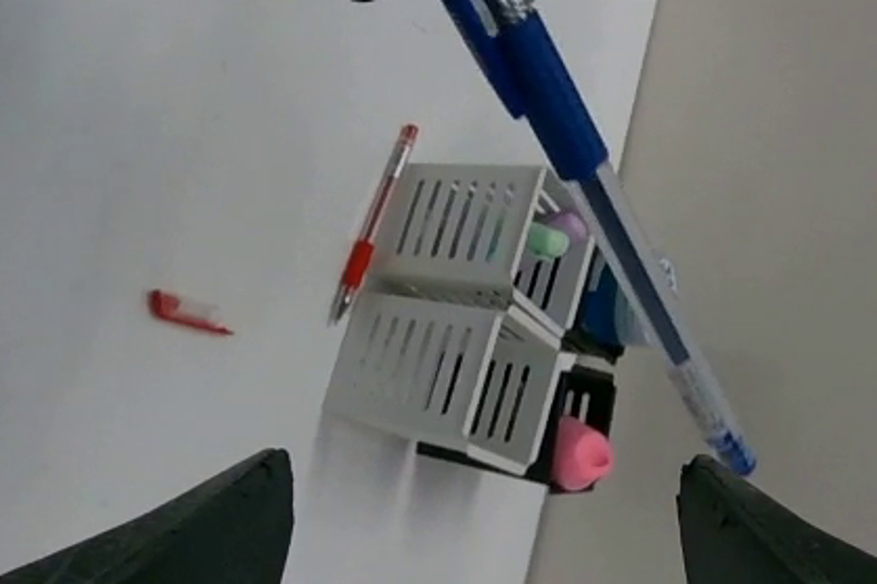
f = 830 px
How far away from the fingertips is the pink-capped tube at (x=582, y=457)?
Options: 37.6 centimeters | 64.2 centimeters
Answer: 37.6 centimeters
How far away from the fingertips is the thin blue pen at (x=593, y=187)?
Options: 2.9 centimeters | 5.5 centimeters
Answer: 5.5 centimeters
How far away from the fingertips is the containers at (x=457, y=367)?
Options: 5.8 centimeters | 17.5 centimeters | 10.1 centimeters | 30.3 centimeters
Answer: 30.3 centimeters
How far away from the fingertips is the red pen at (x=373, y=227)?
Options: 22.6 centimeters | 37.7 centimeters
Answer: 37.7 centimeters
How far away from the fingertips is the green stick at (x=549, y=243)?
Options: 32.8 centimeters | 48.7 centimeters
Answer: 32.8 centimeters
How far away from the fingertips is the small red cap at (x=187, y=310)?
Options: 29.7 centimeters | 18.2 centimeters | 48.5 centimeters | 11.1 centimeters
Answer: 29.7 centimeters
